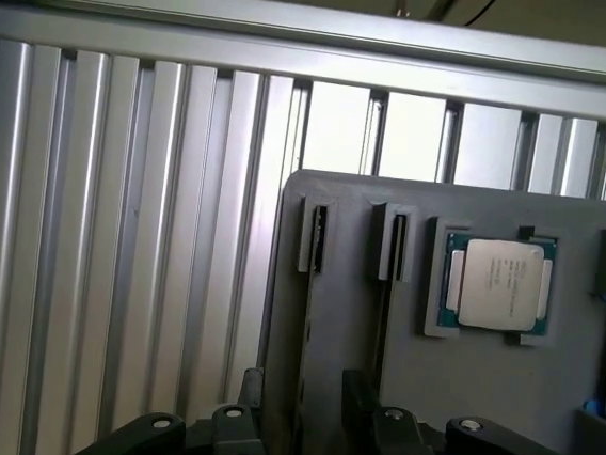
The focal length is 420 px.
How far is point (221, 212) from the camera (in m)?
0.216
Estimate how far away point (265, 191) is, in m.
0.215
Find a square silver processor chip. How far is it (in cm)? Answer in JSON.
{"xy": [501, 271], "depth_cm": 19.7}
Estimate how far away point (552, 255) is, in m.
0.200
